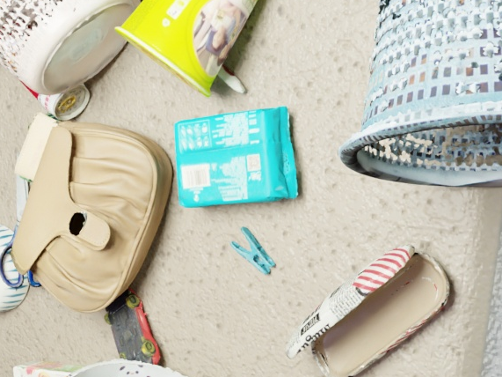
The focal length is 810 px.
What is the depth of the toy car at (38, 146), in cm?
97.0
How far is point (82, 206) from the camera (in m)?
0.835
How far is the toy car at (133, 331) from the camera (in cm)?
93.4
